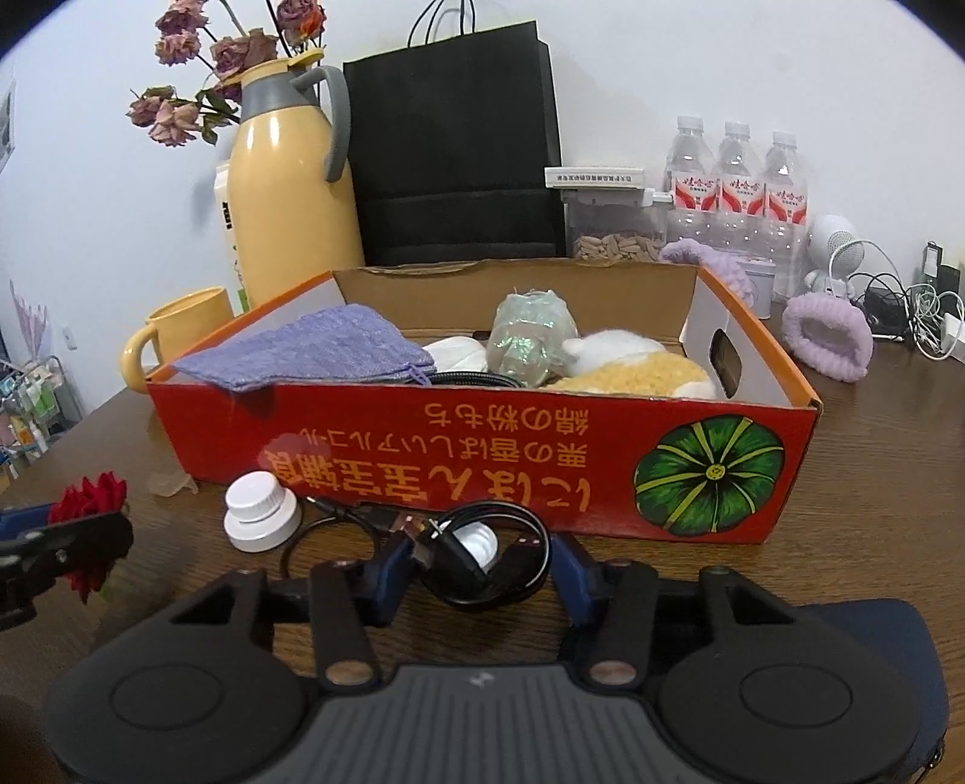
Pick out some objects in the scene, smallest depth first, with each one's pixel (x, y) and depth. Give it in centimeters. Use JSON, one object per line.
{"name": "red cardboard box", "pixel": [725, 470], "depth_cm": 15.0}
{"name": "white plastic bottle cap", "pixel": [481, 542], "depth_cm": 16.5}
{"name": "white plastic bottle cap", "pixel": [262, 514], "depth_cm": 19.4}
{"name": "yellow white plush toy", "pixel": [607, 362], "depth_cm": 22.5}
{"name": "purple cloth", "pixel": [348, 342], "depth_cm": 25.6}
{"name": "purple fluffy scrunchie", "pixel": [830, 335], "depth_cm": 28.9}
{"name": "purple fluffy scrunchie", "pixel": [724, 265], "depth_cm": 33.5}
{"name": "yellow mug", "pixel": [174, 328], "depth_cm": 35.1}
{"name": "white plastic bottle cap", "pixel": [787, 139], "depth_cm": 36.5}
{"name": "yellow thermos jug", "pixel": [292, 203], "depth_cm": 36.8}
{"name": "white plastic bottle cap", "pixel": [684, 122], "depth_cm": 40.4}
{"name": "clear plastic water bottle", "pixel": [741, 196], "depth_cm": 41.4}
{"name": "clear plastic water bottle", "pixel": [781, 237], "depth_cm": 42.4}
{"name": "clear plastic water bottle", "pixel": [690, 176], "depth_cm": 42.6}
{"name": "black paper bag", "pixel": [453, 140], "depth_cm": 43.0}

